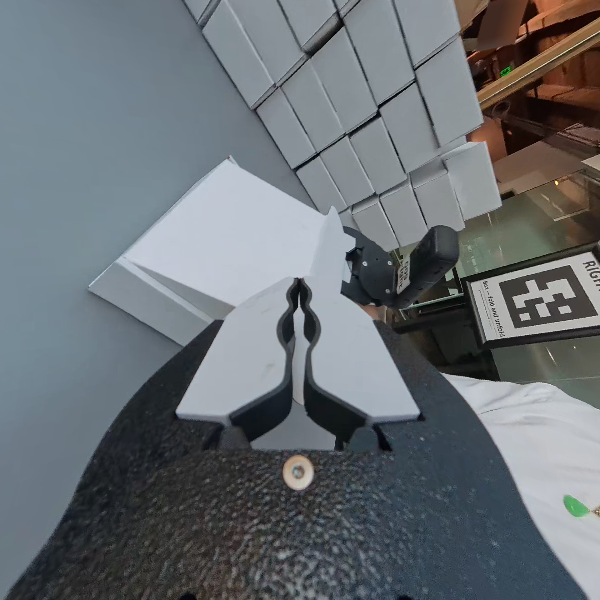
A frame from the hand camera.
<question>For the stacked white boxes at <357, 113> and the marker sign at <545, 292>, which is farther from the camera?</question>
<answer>The marker sign.</answer>
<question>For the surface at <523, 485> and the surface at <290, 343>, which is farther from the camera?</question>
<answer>The surface at <523, 485>.</answer>
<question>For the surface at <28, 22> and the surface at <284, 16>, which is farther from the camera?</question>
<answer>The surface at <284, 16>.</answer>
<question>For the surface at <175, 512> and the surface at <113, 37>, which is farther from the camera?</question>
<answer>The surface at <113, 37>.</answer>
